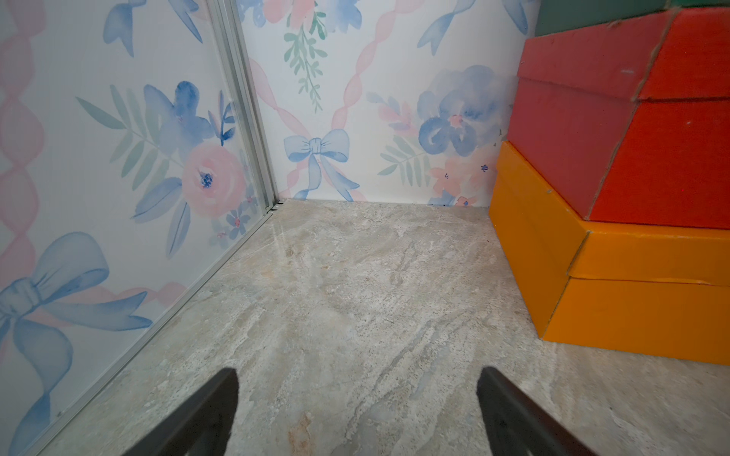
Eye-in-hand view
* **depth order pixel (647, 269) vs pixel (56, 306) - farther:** Pixel (56, 306)
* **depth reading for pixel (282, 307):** 30 cm
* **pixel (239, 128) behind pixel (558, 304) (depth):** 26 cm
